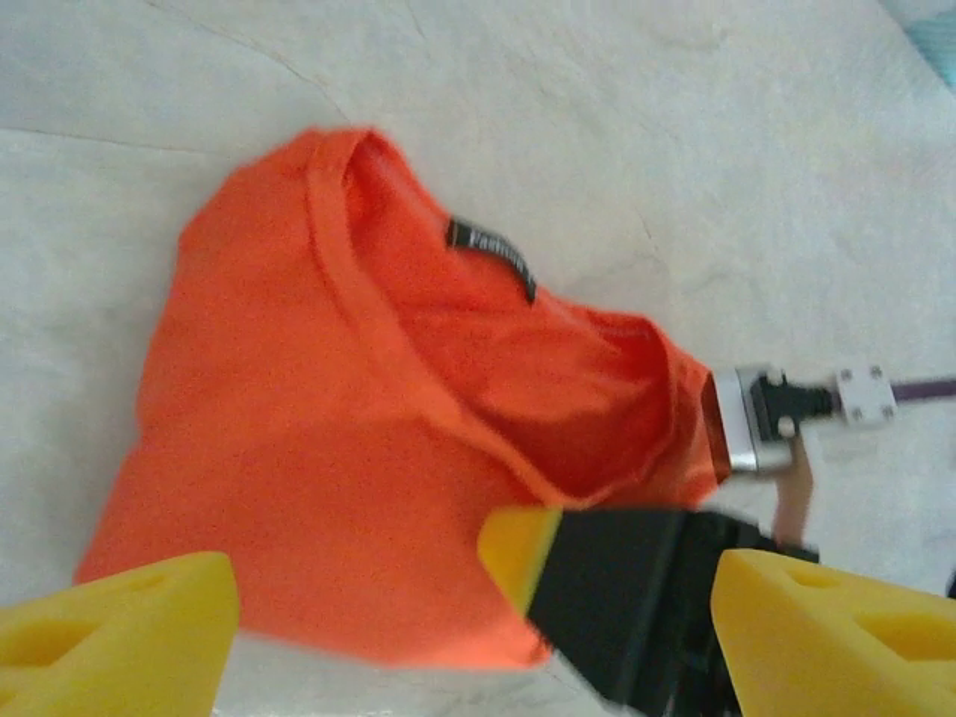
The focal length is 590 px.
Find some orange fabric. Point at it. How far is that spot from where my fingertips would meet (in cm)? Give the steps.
Where the fingertips would meet: pixel (474, 582), depth ≈ 9.3 cm
Orange fabric: pixel (356, 389), depth ≈ 20.5 cm
Ahead = object depth − fingertip depth = 20.5 − 9.3 = 11.2 cm
Right of the fingertips ≈ -4.0 cm
Down from the fingertips ≈ -2.5 cm
Total distance = √(ahead² + right² + down²) = √(11.2² + (-4.0)² + (-2.5)²) = 12.2 cm
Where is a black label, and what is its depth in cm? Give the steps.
Position in the image: (463, 235)
Edge pixels: (450, 223), (535, 283)
Span in the image = √((535 − 450)² + (283 − 223)²) = 104 px
True span ≈ 4.5 cm
Distance from the camera = focal length × true span / span in the image = 590 × 4.5 / 104 = 25.5 cm
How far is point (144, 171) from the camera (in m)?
0.195
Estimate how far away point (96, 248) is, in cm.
18.9
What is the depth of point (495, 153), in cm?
26.4
